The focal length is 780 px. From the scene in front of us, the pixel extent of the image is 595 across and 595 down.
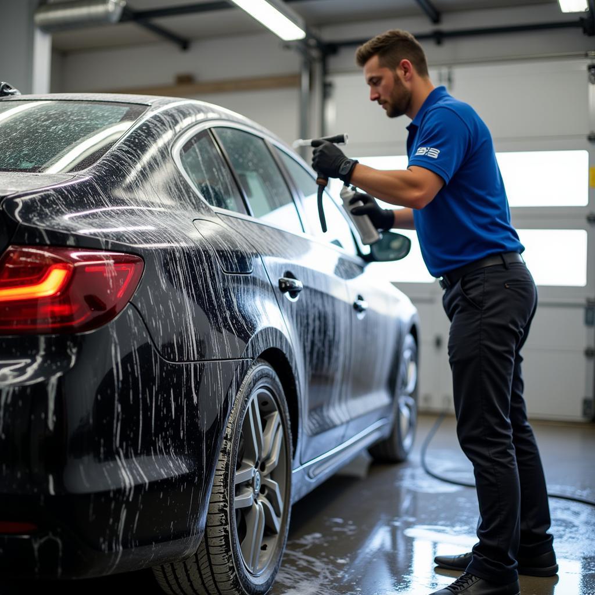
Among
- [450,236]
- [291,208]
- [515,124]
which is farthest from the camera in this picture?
[515,124]

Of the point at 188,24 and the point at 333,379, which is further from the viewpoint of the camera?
the point at 188,24

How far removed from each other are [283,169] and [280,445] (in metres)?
1.23

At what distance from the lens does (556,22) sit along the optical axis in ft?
25.5

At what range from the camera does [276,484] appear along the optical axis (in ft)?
8.23

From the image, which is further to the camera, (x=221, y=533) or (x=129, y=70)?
(x=129, y=70)

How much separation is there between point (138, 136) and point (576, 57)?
21.8 feet

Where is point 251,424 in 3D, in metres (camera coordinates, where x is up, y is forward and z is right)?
(-0.37, 2.30, -0.13)

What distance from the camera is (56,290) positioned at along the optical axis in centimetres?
158

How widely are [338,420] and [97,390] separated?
1.75 m

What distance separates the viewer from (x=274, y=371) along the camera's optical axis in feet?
8.07

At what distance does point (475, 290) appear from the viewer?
8.46ft

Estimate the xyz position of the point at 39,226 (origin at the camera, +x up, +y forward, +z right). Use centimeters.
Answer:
(15, 160, -53)

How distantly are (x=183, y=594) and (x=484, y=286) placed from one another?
1.33 m

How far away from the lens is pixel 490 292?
8.39ft

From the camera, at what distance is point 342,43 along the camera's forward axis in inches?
339

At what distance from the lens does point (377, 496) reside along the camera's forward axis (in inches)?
158

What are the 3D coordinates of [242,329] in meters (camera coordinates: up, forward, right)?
(-0.09, 2.15, -0.15)

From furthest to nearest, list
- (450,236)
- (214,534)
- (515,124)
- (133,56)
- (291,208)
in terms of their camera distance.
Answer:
(133,56), (515,124), (291,208), (450,236), (214,534)

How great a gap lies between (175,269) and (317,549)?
164 centimetres

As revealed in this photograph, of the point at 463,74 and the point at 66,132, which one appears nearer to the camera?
the point at 66,132

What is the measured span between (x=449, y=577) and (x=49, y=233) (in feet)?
6.36

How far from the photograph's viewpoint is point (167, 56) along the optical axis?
9.76m
